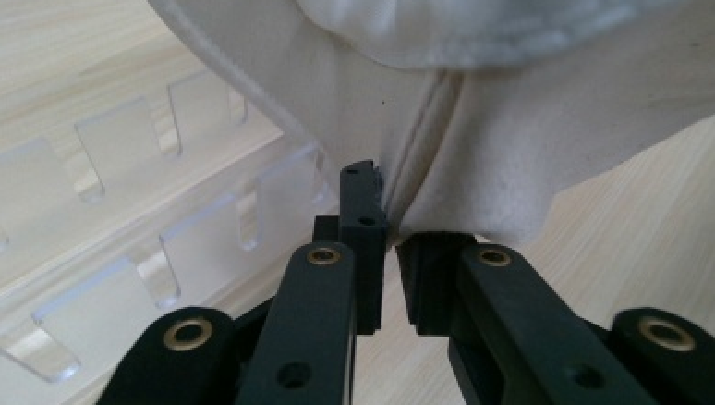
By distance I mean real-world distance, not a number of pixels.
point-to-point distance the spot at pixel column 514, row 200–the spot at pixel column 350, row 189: 39 millimetres.
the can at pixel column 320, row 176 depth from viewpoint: No can in view.
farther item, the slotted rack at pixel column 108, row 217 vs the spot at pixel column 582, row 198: The spot at pixel column 582, row 198.
